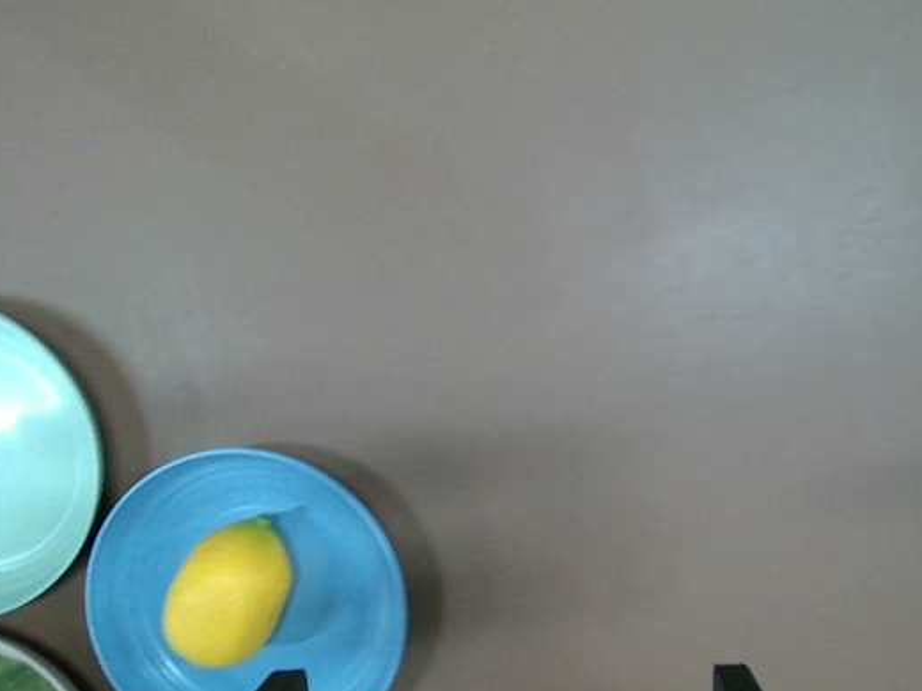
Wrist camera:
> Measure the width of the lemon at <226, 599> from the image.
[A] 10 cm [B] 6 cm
B
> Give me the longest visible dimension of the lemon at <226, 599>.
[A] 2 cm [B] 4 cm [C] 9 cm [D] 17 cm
C
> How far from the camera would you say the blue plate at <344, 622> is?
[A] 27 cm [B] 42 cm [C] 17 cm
B
